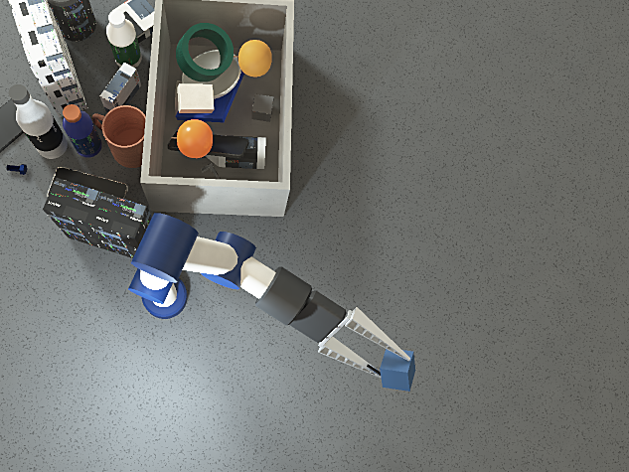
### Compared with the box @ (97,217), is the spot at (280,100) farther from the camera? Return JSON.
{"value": true}

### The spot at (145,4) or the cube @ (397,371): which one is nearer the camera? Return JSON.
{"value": "cube @ (397,371)"}

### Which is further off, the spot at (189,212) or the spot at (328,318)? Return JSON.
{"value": "spot at (189,212)"}

